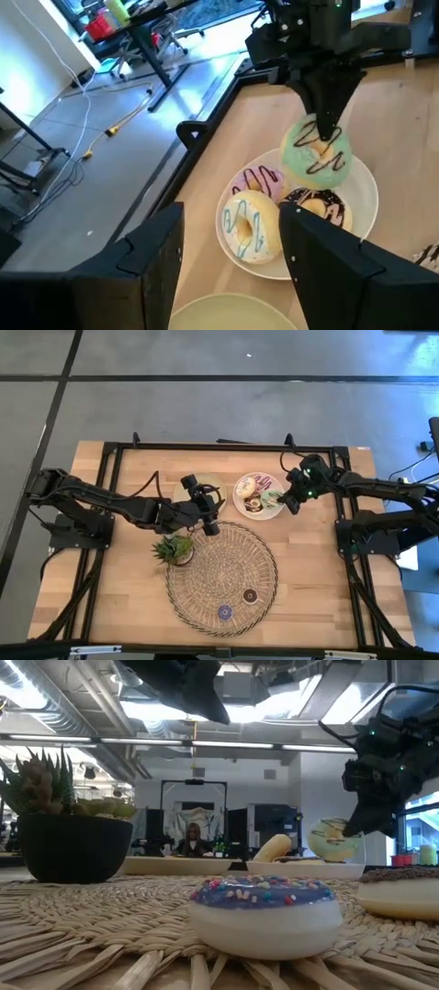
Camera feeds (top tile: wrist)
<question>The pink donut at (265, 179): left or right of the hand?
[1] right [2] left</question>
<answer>[1]</answer>
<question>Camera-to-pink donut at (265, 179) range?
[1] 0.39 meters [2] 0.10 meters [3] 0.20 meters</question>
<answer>[1]</answer>
